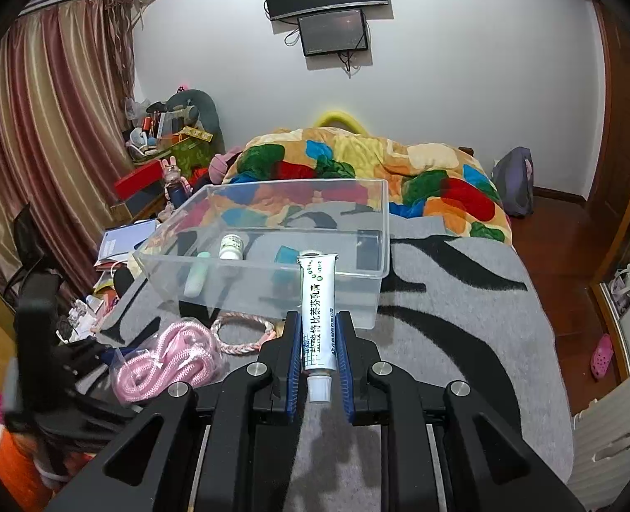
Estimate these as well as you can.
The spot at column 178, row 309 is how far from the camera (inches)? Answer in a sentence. The depth of the spot at column 178, row 309 is 10.3 inches.
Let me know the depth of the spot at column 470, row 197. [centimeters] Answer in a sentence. The range from the camera to the spot at column 470, row 197 is 56.0 centimeters.
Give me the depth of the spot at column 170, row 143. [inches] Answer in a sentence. The spot at column 170, row 143 is at a depth of 54.5 inches.
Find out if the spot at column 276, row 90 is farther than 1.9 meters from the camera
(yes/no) No.
